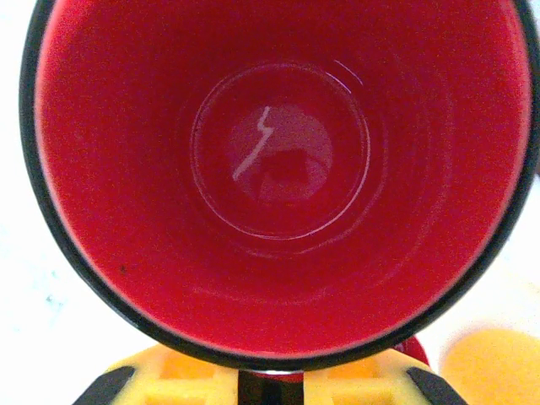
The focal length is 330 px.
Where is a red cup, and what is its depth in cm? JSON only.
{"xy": [280, 181], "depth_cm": 13.8}
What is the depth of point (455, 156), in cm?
7.1
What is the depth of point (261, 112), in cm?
13.7
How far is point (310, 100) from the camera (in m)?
0.134
